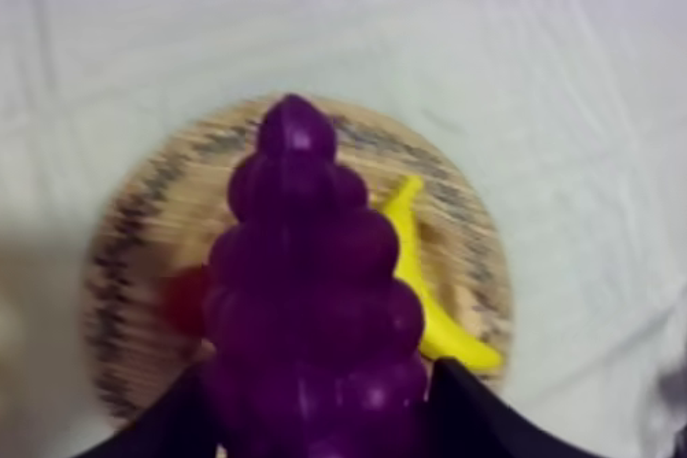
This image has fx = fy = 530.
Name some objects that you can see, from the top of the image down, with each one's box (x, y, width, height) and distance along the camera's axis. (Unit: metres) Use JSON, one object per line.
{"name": "yellow plastic object", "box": [380, 176, 122, 196], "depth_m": 0.361}
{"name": "red toy fruit", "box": [163, 265, 48, 72], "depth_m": 0.332}

